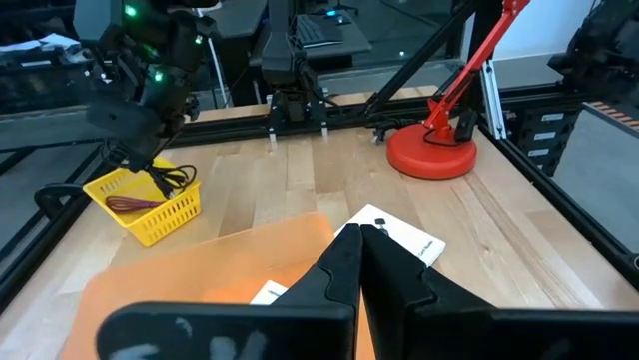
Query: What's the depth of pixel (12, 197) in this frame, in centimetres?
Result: Around 205.7 centimetres
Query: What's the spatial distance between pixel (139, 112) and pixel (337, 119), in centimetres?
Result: Around 40.8 centimetres
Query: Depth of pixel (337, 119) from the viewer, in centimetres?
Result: Around 67.6 centimetres
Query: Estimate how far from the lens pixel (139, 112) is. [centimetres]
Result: Around 34.3 centimetres
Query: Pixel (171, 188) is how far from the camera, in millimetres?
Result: Around 473 millimetres
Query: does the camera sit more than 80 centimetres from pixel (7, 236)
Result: Yes
